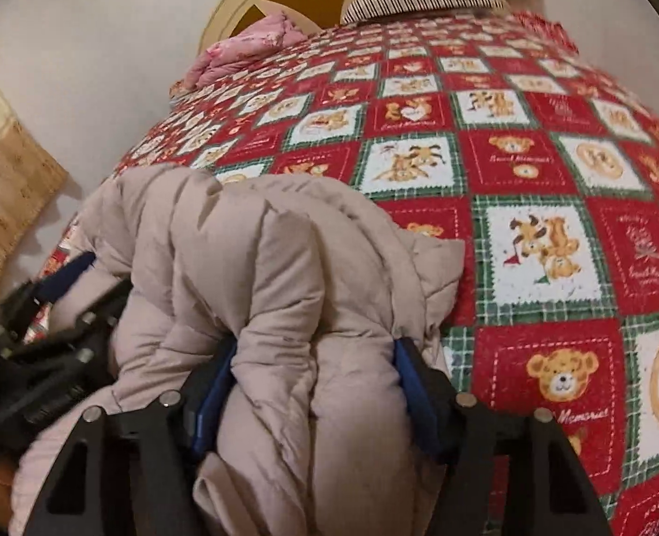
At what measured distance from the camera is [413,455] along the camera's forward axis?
8.1 centimetres

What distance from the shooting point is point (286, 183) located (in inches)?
6.32

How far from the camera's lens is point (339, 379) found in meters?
0.09

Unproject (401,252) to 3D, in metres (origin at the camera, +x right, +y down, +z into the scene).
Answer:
(0.033, -0.007, 0.129)

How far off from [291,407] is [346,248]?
0.07 meters

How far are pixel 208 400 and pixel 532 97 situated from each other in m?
0.39

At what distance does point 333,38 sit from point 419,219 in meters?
0.98

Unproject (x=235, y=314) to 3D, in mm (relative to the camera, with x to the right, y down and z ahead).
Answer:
(-33, 16, 96)

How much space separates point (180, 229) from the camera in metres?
0.10

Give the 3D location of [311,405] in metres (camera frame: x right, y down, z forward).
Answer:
(-0.006, 0.046, 0.089)

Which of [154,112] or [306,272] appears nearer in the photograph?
[306,272]

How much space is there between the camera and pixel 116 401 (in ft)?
0.27

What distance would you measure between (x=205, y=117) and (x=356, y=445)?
0.71 meters

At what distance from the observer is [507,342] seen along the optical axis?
121 mm

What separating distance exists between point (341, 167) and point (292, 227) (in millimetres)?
170

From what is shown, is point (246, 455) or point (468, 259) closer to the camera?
point (246, 455)

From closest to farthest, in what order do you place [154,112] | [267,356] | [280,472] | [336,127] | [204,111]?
1. [280,472]
2. [267,356]
3. [336,127]
4. [204,111]
5. [154,112]

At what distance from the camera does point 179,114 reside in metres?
0.78

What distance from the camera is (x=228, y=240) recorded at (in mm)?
91

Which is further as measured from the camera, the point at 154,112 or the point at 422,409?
the point at 154,112

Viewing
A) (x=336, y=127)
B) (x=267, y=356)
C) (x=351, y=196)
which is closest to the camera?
(x=267, y=356)

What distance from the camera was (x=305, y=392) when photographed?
89mm

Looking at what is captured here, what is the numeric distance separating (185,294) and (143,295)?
3.4 cm
